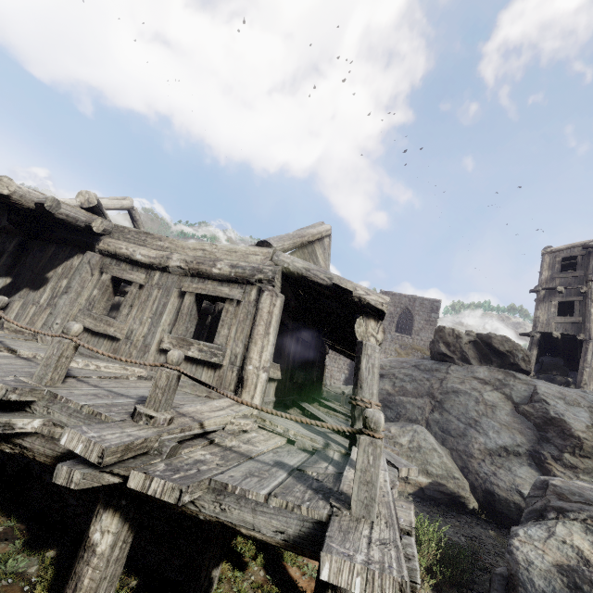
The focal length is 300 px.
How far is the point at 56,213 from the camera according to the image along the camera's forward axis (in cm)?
615

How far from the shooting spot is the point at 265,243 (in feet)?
20.2

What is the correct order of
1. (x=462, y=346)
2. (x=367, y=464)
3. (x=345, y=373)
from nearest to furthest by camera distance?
(x=367, y=464) → (x=462, y=346) → (x=345, y=373)

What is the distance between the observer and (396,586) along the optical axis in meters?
1.61

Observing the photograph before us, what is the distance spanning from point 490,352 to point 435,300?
52.5 feet

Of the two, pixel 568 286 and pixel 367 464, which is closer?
pixel 367 464

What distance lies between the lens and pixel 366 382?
4.82 m

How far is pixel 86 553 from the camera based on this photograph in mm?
2688

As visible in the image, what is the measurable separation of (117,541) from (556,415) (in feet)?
43.9

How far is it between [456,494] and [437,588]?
17.5ft

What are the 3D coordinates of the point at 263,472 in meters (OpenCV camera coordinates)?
(-0.33, 1.79, 3.02)

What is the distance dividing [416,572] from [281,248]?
5468mm

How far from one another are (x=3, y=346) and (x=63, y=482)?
11.2ft

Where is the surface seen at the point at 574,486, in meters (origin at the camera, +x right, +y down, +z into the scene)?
(5.62, 3.84, 5.98)

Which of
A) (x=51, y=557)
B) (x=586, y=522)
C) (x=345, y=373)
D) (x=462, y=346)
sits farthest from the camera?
(x=345, y=373)

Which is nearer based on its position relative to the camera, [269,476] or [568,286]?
[269,476]

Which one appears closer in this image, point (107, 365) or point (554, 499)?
point (107, 365)

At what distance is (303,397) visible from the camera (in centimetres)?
941

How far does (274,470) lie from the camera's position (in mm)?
3154

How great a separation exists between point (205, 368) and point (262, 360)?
1.15 meters

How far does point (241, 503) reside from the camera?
2.46 m

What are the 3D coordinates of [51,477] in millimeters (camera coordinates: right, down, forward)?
(-4427, 3272, 5355)

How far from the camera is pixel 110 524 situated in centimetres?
276
